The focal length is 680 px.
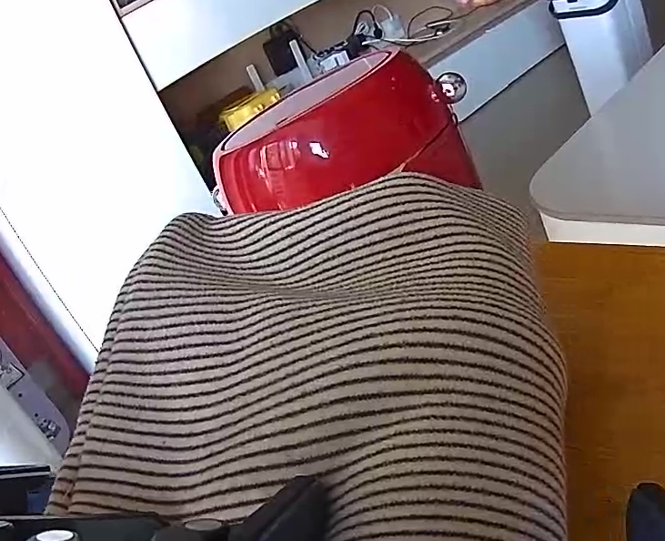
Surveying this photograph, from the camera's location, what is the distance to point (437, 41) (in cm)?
213.9

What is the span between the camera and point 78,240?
1477 mm

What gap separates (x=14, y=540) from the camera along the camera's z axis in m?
0.15

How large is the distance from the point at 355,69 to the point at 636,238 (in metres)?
0.35

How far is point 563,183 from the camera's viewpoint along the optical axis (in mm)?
610

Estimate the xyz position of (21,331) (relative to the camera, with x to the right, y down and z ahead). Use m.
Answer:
(-0.790, 0.131, 1.585)

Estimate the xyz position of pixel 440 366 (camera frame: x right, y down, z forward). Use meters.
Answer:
(0.023, 0.021, 0.144)

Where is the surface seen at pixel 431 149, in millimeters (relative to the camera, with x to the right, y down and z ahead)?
(91, -114, 635)

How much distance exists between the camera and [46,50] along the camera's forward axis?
133.8cm

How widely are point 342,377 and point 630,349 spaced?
0.13 metres

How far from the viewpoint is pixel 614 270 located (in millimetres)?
268

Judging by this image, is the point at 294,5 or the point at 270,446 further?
the point at 294,5

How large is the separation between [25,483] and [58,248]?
133.9cm

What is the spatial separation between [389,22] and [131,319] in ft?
7.31

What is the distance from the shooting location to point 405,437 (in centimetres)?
13.4

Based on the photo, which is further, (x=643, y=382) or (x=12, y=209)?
(x=12, y=209)

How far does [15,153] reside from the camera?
1.37 m

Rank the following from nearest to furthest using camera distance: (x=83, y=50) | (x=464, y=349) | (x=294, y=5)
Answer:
(x=464, y=349) → (x=83, y=50) → (x=294, y=5)

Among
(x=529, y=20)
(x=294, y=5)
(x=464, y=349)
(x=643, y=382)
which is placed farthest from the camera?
(x=529, y=20)

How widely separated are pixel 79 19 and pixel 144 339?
136.9 centimetres

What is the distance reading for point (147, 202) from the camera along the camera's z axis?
1518mm

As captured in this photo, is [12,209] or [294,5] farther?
[294,5]

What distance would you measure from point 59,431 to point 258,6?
114.8 centimetres
